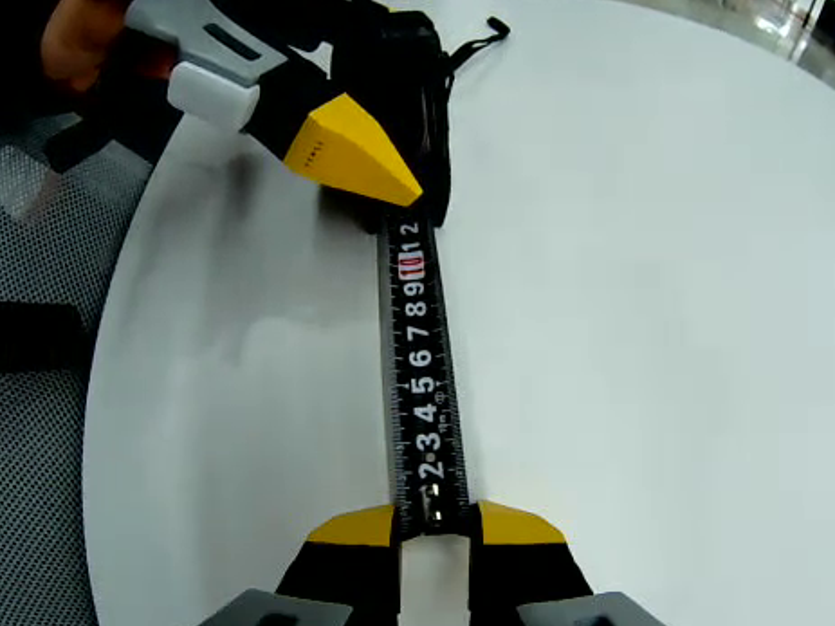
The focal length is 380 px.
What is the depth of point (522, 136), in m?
0.197
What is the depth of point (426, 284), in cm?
13.8
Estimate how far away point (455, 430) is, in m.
0.118
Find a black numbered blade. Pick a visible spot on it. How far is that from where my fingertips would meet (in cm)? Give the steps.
Where the fingertips would meet: pixel (448, 490), depth ≈ 12.5 cm
Black numbered blade: pixel (430, 487), depth ≈ 11.0 cm
Forward = object depth − fingertip depth = 11.0 − 12.5 = -1.5 cm
Right of the fingertips ≈ -0.6 cm
Down from the fingertips ≈ -0.9 cm
Straight-line distance = √(forward² + right² + down²) = √((-1.5)² + (-0.6)² + (-0.9)²) = 1.8 cm
